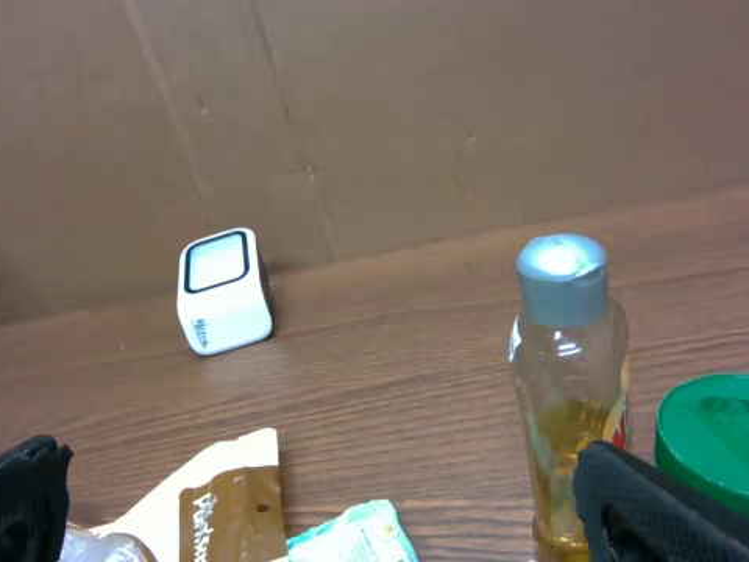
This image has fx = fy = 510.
### The silver cap is on the left or the right of the end effector?
A. right
B. left
A

### The green-lidded jar is on the left or the right of the end effector?
A. left
B. right
B

### The teal packet is on the left or the right of the end effector?
A. right
B. left
A

### The brown snack bag at <208, 517> is on the left or the right of the end effector?
A. left
B. right
A

